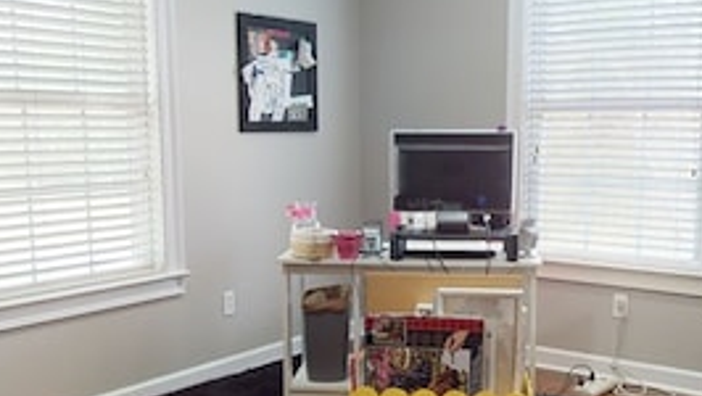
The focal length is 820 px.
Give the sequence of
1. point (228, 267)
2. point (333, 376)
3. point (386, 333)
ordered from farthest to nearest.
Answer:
point (228, 267) → point (333, 376) → point (386, 333)

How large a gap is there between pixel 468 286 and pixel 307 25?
173 cm

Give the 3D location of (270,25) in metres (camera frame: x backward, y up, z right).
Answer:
(-4.13, 0.84, -0.39)

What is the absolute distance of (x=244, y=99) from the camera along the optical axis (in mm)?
4027

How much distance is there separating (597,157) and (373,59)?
1400 mm

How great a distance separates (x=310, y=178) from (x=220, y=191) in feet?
2.04

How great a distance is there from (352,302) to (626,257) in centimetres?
139

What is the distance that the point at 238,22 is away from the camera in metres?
3.99

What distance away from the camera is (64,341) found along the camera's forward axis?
335 centimetres

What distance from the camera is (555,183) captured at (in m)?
4.06

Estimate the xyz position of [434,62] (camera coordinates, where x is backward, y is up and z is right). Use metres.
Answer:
(-4.40, 0.71, 0.45)

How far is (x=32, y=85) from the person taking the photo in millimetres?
3215

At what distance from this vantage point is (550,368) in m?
4.06

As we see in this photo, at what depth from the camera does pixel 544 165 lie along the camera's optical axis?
4.08m

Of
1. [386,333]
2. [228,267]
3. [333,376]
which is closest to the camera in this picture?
[386,333]

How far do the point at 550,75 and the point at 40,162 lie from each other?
2354 mm

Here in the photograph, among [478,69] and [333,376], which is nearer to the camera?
[333,376]

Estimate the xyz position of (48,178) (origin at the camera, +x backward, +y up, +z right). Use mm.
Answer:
(-3287, 72, -1181)

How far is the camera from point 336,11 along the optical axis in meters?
4.53

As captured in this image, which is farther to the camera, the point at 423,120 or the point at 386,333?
the point at 423,120

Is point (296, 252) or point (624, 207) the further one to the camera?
point (624, 207)

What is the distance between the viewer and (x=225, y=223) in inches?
157

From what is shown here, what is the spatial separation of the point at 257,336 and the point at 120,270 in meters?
0.92
